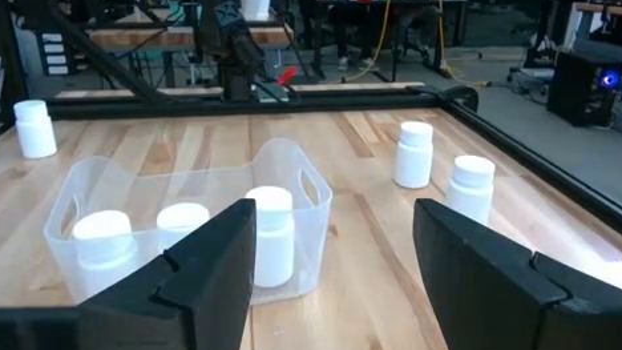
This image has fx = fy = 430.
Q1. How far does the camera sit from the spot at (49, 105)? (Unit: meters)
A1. 0.730 meters

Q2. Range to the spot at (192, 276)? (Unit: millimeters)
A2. 67 millimeters

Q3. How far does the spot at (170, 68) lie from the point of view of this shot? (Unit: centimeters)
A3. 171.5 centimeters

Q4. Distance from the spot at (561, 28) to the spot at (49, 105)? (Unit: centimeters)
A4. 405.5 centimeters

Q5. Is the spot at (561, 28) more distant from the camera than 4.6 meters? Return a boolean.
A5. false

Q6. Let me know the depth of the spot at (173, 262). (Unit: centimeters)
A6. 7.1 centimeters

